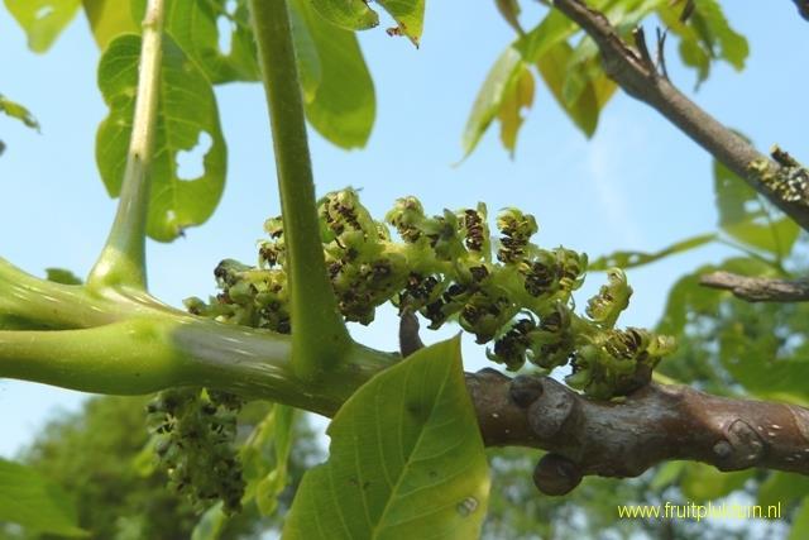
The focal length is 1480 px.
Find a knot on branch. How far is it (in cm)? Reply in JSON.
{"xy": [738, 447], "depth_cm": 19.7}
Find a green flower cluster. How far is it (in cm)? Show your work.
Position in the image: (456, 287)
Edges: (225, 261), (673, 344)
Apparent size = √((673 − 225)² + (344 − 261)²) = 456 px
True size ≈ 6.6 cm
Depth = focal length × true size / apparent size = 1480 × 6.6 / 456 = 21.4 cm
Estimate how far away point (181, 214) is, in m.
0.342
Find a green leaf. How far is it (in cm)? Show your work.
Position in the image: (172, 134)
Edges: (132, 36), (190, 225)
Apparent size = √((190 − 132)² + (225 − 36)²) = 198 px
True size ≈ 4.4 cm
Depth = focal length × true size / apparent size = 1480 × 4.4 / 198 = 32.9 cm
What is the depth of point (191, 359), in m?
0.194
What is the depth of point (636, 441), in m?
0.194
